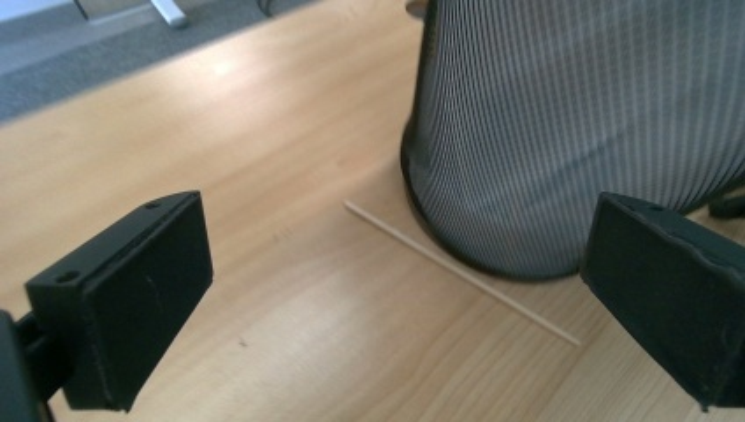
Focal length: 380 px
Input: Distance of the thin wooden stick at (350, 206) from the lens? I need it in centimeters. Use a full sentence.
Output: From where the picture was taken, the thin wooden stick at (350, 206) is about 31.1 centimeters away.
